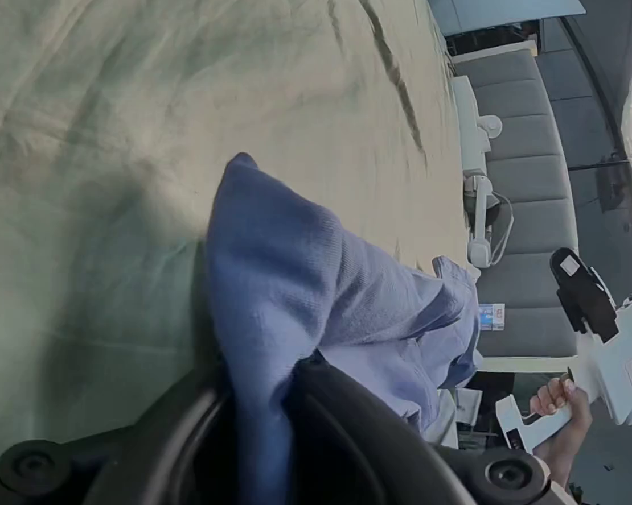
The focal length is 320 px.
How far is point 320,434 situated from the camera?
0.074m

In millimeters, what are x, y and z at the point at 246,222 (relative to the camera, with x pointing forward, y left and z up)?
(99, 21, 9)

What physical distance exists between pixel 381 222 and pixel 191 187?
17.7 cm

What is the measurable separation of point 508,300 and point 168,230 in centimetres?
101.6

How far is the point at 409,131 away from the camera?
1.139 feet

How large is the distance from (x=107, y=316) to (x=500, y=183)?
3.720 ft

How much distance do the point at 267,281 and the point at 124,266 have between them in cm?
4.1

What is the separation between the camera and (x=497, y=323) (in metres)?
0.800

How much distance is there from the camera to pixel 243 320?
0.089m

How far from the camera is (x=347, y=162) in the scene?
19.5 cm

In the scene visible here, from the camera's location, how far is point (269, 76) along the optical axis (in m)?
0.129

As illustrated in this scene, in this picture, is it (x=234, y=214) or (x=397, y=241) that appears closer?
(x=234, y=214)

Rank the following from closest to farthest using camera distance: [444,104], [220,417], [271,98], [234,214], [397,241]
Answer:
1. [220,417]
2. [234,214]
3. [271,98]
4. [397,241]
5. [444,104]

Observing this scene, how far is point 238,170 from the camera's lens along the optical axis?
10.2 centimetres

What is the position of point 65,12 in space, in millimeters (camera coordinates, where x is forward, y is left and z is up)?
(51, 66, 61)

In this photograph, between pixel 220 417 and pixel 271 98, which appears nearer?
pixel 220 417

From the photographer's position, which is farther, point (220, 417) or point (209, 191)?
point (209, 191)

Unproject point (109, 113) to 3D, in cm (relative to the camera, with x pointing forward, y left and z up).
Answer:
(6.9, 5.5, 3.6)

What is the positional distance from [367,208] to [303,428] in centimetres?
16.6

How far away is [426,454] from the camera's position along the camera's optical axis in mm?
57

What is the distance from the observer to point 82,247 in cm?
6.5

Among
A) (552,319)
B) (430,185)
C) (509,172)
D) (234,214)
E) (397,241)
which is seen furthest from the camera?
(509,172)

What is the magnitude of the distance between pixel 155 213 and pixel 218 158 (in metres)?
0.033
